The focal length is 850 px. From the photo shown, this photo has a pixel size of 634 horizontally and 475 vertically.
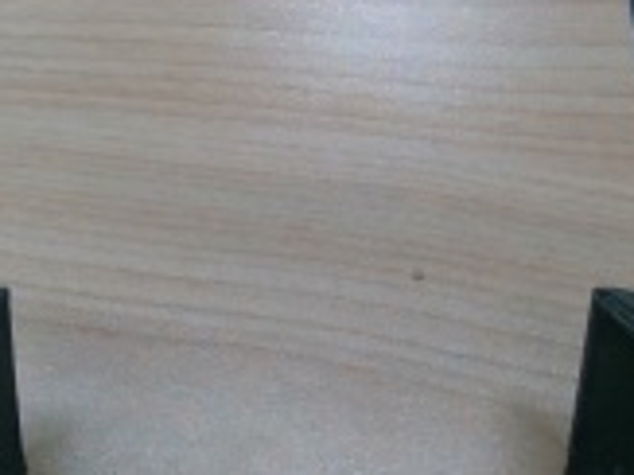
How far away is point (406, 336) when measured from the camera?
0.387 ft

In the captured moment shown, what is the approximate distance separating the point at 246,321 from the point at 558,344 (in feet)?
0.141

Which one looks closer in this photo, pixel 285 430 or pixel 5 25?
pixel 285 430

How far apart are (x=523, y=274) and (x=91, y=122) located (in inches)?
2.81

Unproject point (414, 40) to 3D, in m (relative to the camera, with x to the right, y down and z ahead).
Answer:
(0.016, -0.034, 0.152)

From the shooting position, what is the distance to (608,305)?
89 mm

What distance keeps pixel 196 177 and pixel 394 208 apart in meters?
0.031

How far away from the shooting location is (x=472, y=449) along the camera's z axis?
10.9 centimetres

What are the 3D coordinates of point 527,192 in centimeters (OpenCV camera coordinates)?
(3.2, -0.7, 13.5)

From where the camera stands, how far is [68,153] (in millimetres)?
132

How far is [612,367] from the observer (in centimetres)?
8.6

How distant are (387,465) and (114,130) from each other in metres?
0.068

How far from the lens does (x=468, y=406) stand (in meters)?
0.113

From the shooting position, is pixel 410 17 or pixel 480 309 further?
pixel 410 17

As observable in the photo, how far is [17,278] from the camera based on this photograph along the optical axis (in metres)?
0.118

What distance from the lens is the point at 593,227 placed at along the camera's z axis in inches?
5.18

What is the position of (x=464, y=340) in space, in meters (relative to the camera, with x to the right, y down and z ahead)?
(0.020, 0.014, 0.118)

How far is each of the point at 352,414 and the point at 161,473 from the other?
0.026 meters

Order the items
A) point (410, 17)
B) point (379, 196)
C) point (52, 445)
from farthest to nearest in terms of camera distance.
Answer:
point (410, 17), point (379, 196), point (52, 445)

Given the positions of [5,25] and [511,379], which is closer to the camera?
[511,379]

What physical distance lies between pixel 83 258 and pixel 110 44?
0.147 feet

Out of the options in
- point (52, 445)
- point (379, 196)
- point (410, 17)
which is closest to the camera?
point (52, 445)

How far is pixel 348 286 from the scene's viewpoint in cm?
12.2
